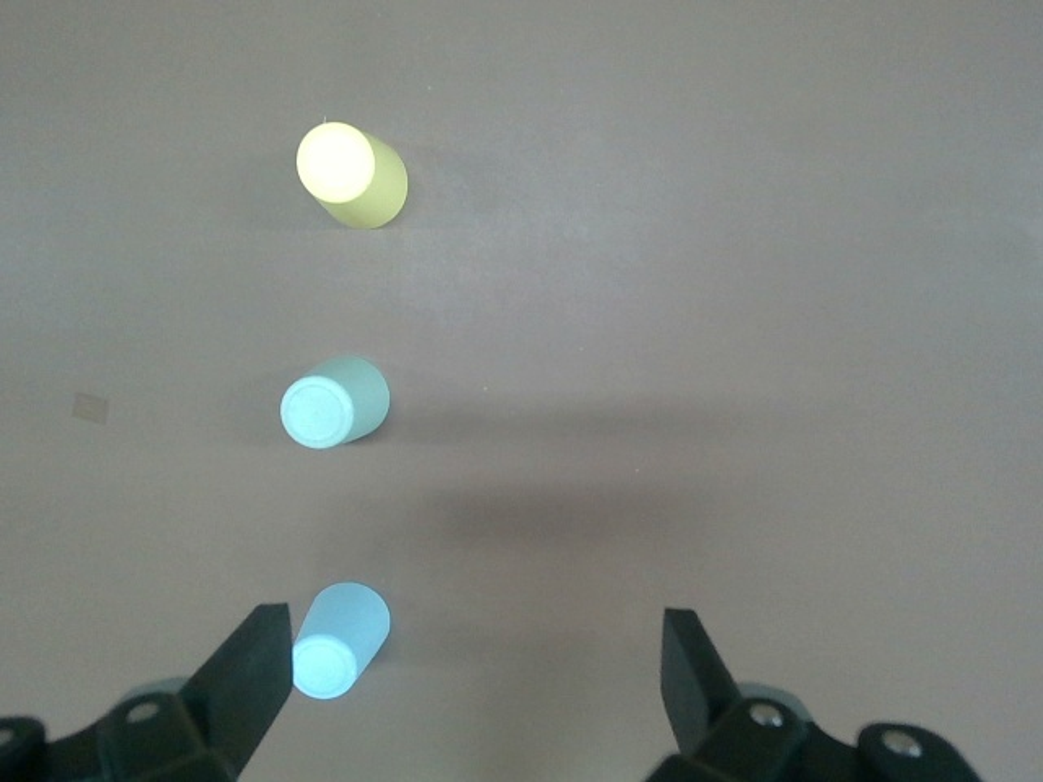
**Question:** How wide does the light blue tumbler seen at (346, 626) measure? Use a full sentence.
**Answer:** To fit around the light blue tumbler seen at (346, 626), the fingers should spread 6 cm.

**Question:** Whats the length of the light blue tumbler seen at (346, 626)
Use a full sentence.
**Answer:** The longest visible dimension of the light blue tumbler seen at (346, 626) is 10 cm.

**Question:** The light blue tumbler seen at (346, 626) — depth? Use a full sentence.
**Answer:** The camera sees the light blue tumbler seen at (346, 626) at a depth of 52 cm.

